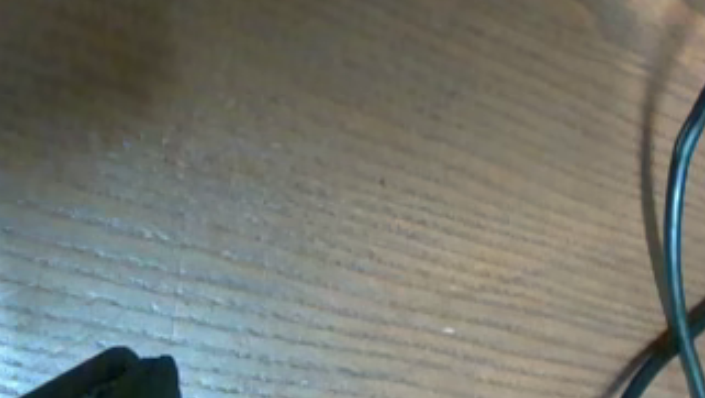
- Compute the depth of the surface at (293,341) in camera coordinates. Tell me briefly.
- Somewhere near 16.7cm.
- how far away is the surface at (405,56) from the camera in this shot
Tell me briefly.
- 16.2cm or so.
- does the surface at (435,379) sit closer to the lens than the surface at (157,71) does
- No
